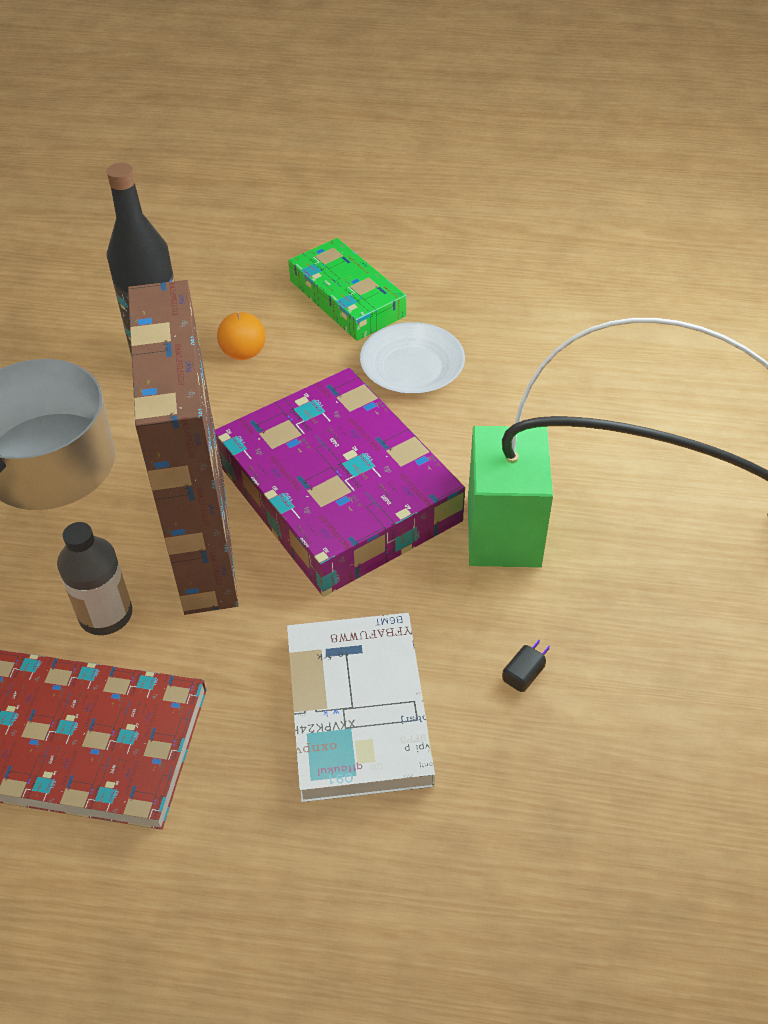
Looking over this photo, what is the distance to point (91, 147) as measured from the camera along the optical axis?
1871 millimetres

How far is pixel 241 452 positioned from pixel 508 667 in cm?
41.1

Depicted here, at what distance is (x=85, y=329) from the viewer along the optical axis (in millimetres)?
1573

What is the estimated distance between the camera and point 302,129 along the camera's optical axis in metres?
1.899

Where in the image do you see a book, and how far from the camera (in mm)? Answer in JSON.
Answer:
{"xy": [358, 708], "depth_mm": 1146}

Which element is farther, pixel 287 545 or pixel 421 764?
pixel 287 545

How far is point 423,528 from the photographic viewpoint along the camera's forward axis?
1.297 meters

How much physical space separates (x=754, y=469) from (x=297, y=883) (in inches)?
25.71

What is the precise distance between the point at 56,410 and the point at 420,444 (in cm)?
48.9

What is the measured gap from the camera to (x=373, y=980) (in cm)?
99.9

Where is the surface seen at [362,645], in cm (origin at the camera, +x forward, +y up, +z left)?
(119.5, -14.3, 2.3)

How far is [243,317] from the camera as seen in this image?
1.493 metres

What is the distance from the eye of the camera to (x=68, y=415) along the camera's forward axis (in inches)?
57.36

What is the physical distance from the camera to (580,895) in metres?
1.046

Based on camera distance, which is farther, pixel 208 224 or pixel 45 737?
pixel 208 224

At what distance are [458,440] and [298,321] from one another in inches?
12.57

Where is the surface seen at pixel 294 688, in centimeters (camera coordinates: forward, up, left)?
(116.2, -18.4, 9.3)

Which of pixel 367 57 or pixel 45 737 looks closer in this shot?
pixel 45 737
